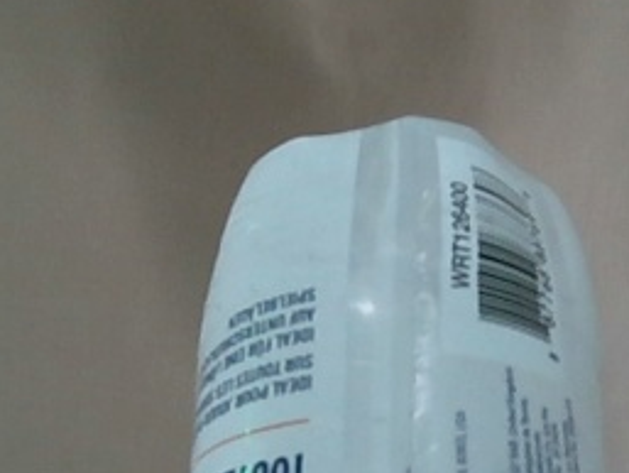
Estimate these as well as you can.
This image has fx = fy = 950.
Give me the range from the camera to point (583, 18). In centimeters, please. Round it. Answer in a sentence.
That's 25 cm.
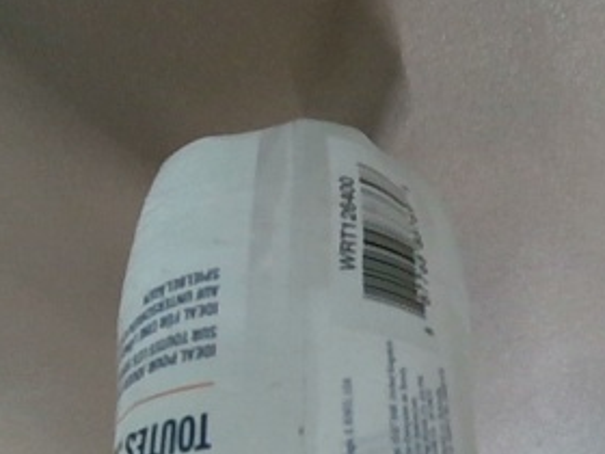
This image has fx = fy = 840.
Give me the range from the camera to point (312, 388). In centimeters, please. Round it. Answer in a sentence.
That's 12 cm.
